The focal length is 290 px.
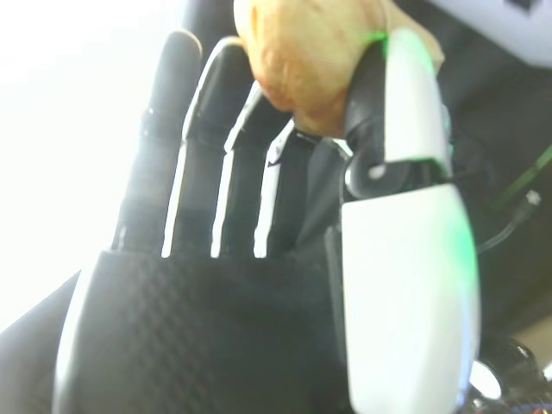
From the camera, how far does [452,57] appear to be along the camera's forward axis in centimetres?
69.2
